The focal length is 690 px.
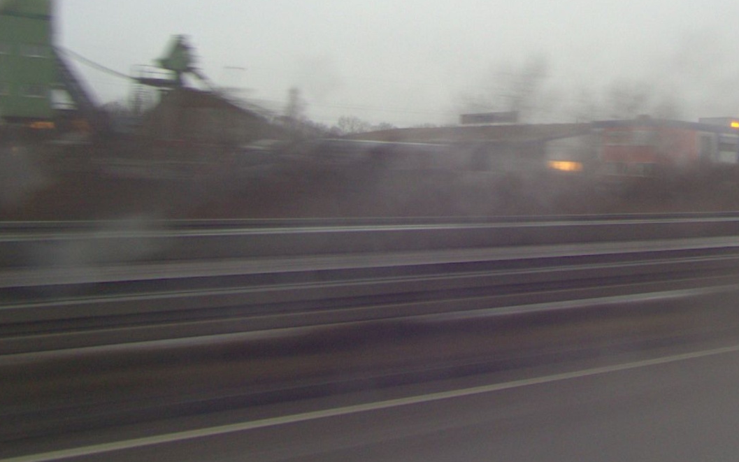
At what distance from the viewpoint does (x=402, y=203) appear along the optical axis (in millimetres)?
23016

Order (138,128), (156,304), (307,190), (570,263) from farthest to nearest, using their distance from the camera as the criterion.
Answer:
1. (138,128)
2. (307,190)
3. (570,263)
4. (156,304)

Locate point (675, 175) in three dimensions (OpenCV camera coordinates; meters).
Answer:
(15.85, -2.71, 33.79)

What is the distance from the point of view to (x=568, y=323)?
6.80m

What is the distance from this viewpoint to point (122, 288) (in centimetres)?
591

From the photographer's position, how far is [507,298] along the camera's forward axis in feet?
21.3

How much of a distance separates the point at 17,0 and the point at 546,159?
147ft

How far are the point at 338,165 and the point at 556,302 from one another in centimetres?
1831

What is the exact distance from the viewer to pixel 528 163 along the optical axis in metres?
31.1

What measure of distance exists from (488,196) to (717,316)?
16401 mm

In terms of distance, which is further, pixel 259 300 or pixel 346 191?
pixel 346 191

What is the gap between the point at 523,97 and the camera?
28747 mm

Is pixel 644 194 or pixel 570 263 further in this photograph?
pixel 644 194

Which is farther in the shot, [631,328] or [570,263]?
[570,263]

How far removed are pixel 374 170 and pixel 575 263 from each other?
1499 centimetres

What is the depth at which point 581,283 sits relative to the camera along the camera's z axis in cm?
680

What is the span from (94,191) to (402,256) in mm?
14127

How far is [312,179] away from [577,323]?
17.4 metres

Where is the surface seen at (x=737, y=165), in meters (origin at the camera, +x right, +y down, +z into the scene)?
(19.51, -3.28, 34.22)

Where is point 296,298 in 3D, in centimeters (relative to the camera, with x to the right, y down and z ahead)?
(-56, 51, 568)

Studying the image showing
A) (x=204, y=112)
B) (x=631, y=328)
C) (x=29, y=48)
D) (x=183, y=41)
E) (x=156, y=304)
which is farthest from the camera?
(x=183, y=41)

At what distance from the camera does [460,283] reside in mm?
6187

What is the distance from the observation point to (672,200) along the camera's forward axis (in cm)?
2774
